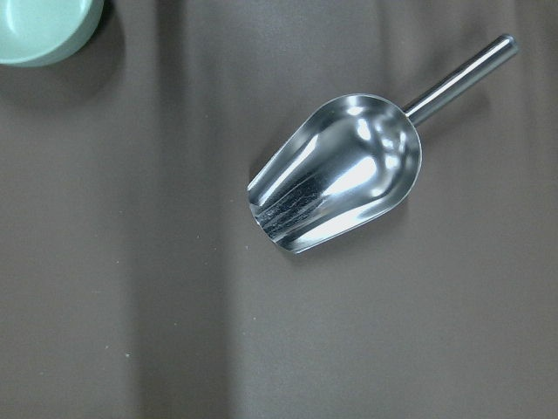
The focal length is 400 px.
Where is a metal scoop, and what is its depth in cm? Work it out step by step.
Position in the image: (336, 175)
Endpoints: (367, 94), (413, 186)
Span in pixels = √((413 - 367)² + (186 - 94)²) = 103 px
Physical span ≈ 8.0 cm
Distance from the camera = focal length · physical span / span in pixels = 400 · 8.0 / 103 = 31.1 cm
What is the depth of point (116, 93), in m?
0.354
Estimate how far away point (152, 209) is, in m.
0.354
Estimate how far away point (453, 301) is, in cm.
35.0
